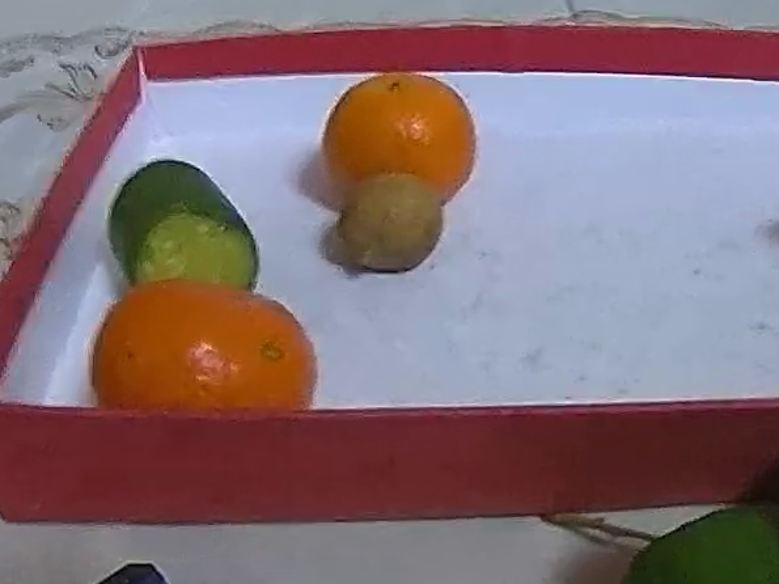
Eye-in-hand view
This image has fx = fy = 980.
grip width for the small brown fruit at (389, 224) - 0.03 m
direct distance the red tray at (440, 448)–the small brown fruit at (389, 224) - 0.09 m
